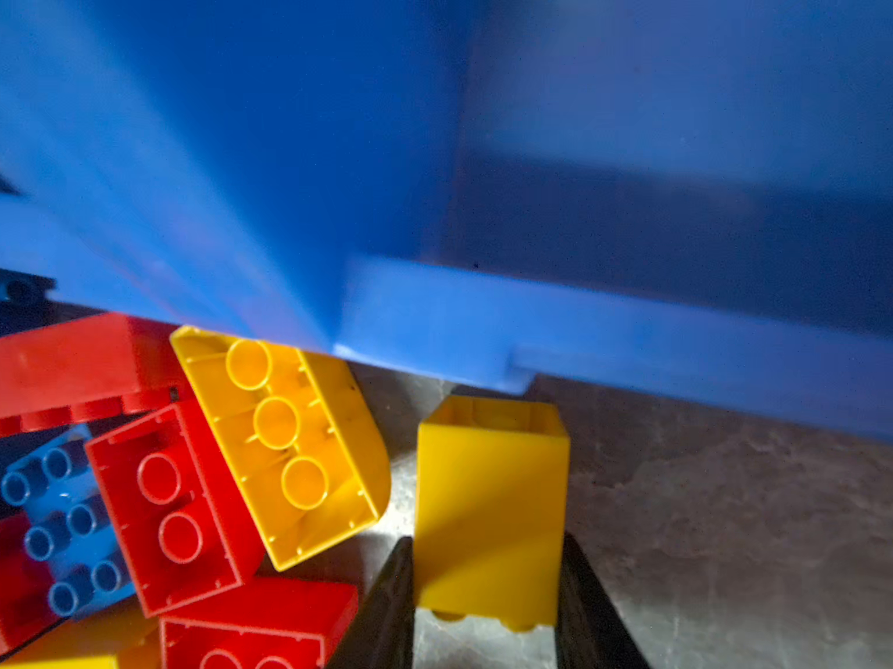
how far should the hand go to the side and up or down to be in front of the yellow lego at [494, 446]
(Unit: meters)
right 0.003 m / up 0.033 m

how far should the hand go to the side and up or down to be in front of the yellow brick at [99, 657]
(Unit: meters)
left 0.097 m / down 0.024 m

how far should the hand go to the side and up or down to be in front of the blue brick at [49, 485]
(Unit: meters)
left 0.126 m / up 0.002 m

what is distance of the yellow brick at [99, 657] to the camera
(Unit: meters)
0.100 m

